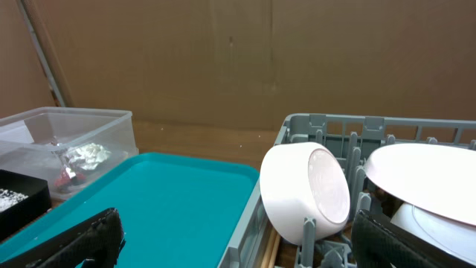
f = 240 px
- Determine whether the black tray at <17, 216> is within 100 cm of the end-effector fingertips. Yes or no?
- yes
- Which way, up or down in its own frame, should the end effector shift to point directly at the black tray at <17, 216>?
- down
